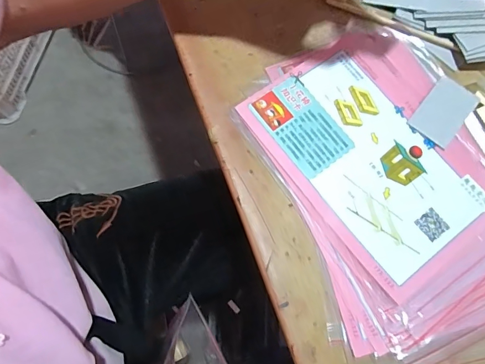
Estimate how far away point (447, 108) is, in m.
0.346
